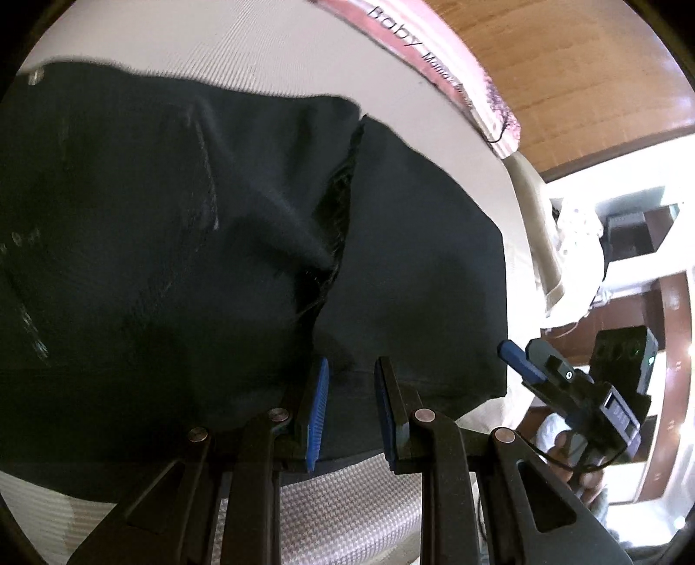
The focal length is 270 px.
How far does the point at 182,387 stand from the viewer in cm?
9.1

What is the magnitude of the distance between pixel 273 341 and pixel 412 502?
0.618 feet

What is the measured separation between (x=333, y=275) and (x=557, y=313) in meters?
1.11

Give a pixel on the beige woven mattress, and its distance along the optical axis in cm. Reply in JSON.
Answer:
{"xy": [348, 500], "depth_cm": 14.0}

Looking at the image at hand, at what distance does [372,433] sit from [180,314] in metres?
0.12

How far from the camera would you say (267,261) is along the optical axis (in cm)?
12.3

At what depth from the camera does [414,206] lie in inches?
7.64

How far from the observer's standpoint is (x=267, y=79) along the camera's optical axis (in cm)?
14.4

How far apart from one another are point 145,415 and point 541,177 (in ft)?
3.29

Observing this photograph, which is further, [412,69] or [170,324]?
[412,69]

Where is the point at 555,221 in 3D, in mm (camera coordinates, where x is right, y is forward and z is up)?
(869, 856, 310)

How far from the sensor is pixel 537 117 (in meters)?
0.49

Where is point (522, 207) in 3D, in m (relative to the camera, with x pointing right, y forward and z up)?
(0.527, 0.664, 0.267)

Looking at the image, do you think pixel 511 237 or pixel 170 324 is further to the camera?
pixel 511 237

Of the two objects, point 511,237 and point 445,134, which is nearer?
point 445,134

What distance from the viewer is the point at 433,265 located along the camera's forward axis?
7.77 inches

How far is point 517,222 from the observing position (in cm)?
53.3

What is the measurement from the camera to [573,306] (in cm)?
87.8

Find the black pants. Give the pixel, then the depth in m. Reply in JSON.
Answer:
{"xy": [217, 244], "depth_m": 0.105}
